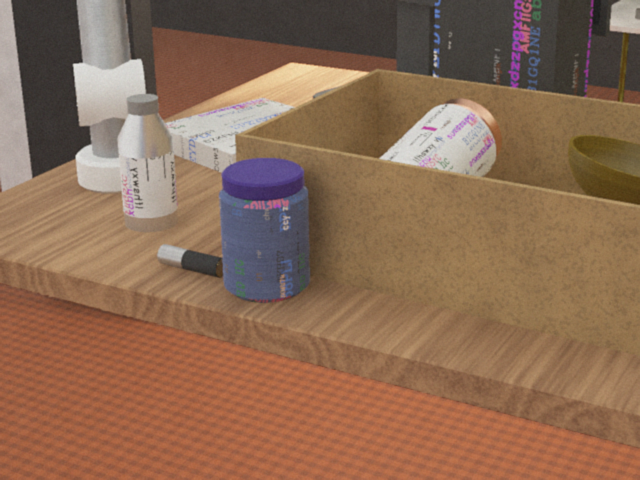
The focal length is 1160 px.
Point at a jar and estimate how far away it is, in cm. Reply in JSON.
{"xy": [264, 229], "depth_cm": 95.9}
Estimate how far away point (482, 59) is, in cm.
125.4
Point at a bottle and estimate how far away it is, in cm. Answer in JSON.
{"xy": [147, 167], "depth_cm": 111.5}
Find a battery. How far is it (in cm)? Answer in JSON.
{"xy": [191, 260], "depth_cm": 104.2}
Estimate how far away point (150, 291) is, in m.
1.016
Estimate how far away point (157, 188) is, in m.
1.126
